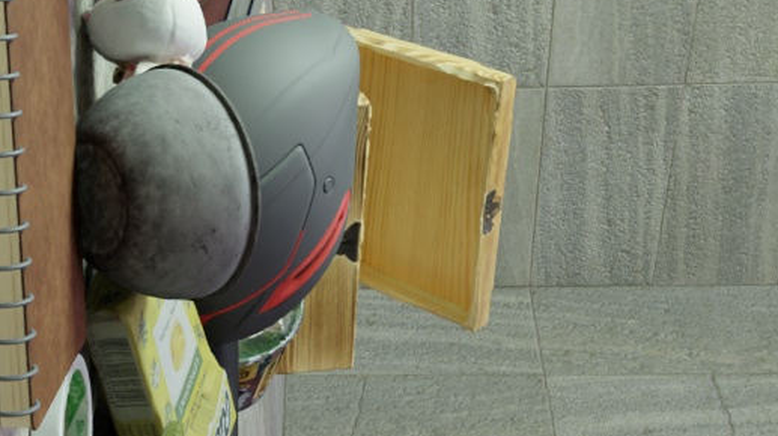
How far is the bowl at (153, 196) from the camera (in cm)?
81.3
